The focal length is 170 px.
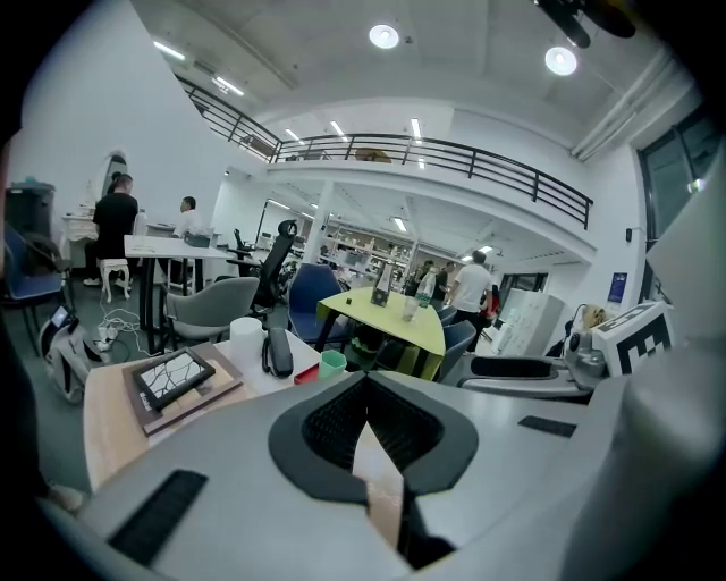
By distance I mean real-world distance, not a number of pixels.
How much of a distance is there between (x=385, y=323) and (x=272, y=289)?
3.444 ft

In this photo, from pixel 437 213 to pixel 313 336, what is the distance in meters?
3.72

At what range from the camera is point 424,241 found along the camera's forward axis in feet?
17.61

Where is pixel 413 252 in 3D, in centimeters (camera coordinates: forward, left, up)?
(295.8, -87.5, 66.7)

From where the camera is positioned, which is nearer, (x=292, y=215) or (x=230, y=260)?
(x=230, y=260)

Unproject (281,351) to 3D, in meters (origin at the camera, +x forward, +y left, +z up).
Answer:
(0.415, 0.220, -0.164)

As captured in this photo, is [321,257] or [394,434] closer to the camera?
[394,434]

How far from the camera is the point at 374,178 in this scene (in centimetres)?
286.4

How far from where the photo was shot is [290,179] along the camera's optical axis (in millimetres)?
3549

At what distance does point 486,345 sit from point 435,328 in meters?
4.41

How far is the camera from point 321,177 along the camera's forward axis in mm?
3243

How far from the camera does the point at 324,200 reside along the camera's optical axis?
3272 millimetres

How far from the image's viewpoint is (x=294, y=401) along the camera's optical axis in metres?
0.06

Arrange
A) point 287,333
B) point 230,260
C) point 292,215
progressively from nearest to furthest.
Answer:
point 287,333 < point 230,260 < point 292,215

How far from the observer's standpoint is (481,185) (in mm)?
2226

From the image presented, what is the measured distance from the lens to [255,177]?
360.4 cm

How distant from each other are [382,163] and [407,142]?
878 mm

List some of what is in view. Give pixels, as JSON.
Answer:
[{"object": "cup", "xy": [331, 362]}]
